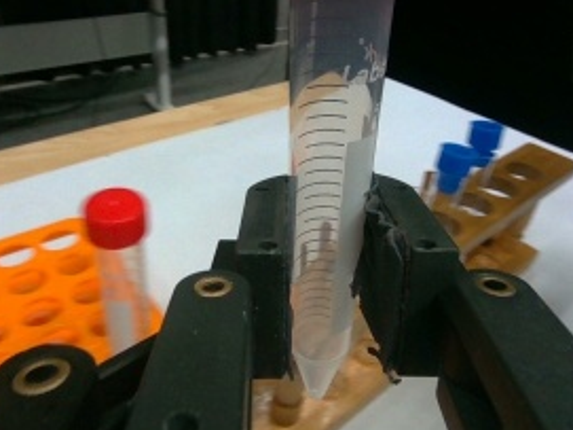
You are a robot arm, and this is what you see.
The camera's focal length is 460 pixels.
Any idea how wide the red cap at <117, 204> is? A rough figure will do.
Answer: 2 centimeters
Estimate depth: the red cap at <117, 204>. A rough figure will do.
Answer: 15 centimeters
